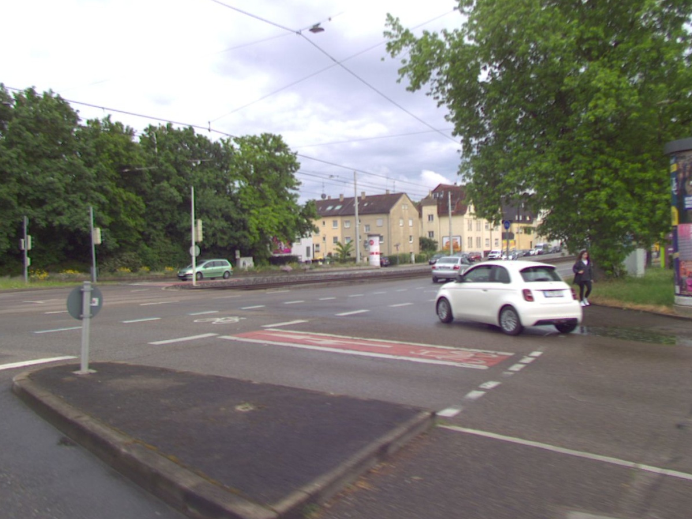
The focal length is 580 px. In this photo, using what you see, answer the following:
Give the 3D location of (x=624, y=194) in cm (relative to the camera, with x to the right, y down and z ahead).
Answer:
(864, -197, 1796)

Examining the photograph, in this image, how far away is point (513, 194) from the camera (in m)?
19.1

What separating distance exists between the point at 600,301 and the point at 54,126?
129ft

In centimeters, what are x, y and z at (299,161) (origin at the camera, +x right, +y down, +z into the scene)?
(-492, -994, 5963)

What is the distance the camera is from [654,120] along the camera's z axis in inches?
682

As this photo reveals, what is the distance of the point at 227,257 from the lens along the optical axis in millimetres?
55469

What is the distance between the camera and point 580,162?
60.1 ft

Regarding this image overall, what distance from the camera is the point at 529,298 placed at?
11.4 metres

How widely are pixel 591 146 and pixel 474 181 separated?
3.94 m

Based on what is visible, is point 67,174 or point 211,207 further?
point 211,207

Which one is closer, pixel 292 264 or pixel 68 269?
pixel 68 269

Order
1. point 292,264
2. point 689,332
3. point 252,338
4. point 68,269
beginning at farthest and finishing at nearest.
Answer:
point 292,264, point 68,269, point 689,332, point 252,338

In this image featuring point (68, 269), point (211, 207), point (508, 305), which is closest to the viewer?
point (508, 305)

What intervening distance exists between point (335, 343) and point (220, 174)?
4915cm

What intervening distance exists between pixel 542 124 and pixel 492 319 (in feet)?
33.1

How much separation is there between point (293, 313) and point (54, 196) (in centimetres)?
2910

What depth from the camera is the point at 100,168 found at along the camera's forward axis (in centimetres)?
4161

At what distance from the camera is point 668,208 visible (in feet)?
55.8

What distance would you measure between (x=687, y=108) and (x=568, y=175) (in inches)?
145

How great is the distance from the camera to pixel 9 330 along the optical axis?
39.8 feet

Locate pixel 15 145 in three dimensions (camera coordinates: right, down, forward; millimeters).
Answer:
(-21744, -7286, 37405)

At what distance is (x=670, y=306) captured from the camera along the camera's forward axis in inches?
582

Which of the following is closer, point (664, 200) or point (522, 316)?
point (522, 316)
